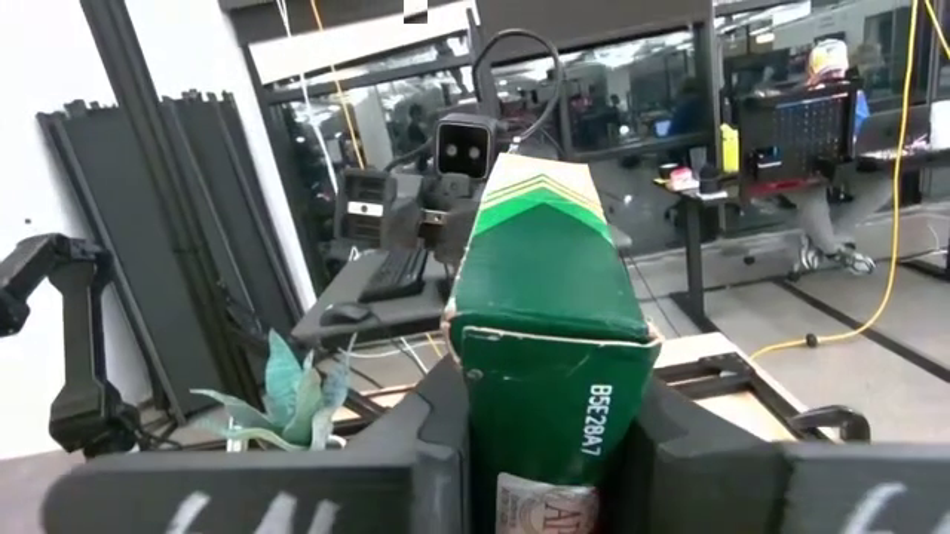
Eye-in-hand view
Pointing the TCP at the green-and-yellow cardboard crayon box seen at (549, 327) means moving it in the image up.
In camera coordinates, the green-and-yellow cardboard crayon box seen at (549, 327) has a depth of 64 millimeters.
